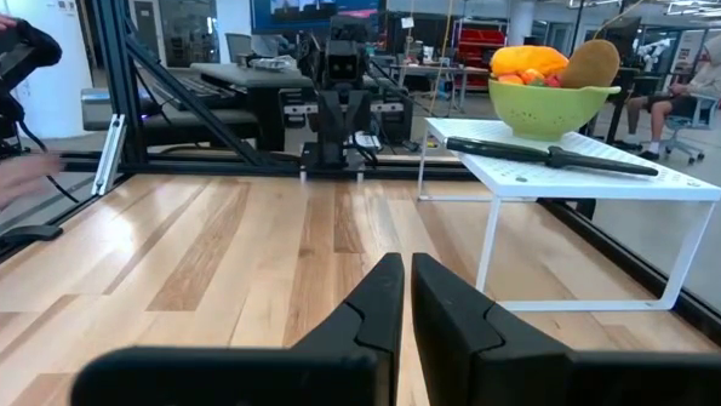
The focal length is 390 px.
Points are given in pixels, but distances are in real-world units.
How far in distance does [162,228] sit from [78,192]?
213 millimetres

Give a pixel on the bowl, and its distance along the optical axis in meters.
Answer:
(551, 106), 0.456 meters

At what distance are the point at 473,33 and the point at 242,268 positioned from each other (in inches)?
189.00

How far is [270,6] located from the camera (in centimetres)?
125.3

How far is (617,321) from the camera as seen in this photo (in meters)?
0.38

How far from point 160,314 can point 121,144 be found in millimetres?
435

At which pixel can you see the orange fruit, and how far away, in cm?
[530,63], 48.0 cm

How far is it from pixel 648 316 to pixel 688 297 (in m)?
0.05

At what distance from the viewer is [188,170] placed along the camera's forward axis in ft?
2.43

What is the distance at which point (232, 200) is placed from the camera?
0.63 meters

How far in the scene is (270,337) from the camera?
13.61 inches

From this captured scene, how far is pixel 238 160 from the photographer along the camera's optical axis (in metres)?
0.76

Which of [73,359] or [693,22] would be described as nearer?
[73,359]

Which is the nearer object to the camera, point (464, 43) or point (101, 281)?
point (101, 281)

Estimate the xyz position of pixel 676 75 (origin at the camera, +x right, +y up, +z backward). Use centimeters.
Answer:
(339.5, 136.5, -408.1)

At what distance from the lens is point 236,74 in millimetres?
1080

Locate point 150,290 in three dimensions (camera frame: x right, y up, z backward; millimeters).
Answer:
(-212, -88, -401)

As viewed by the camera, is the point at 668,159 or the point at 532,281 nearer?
the point at 532,281

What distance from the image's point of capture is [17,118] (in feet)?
2.35
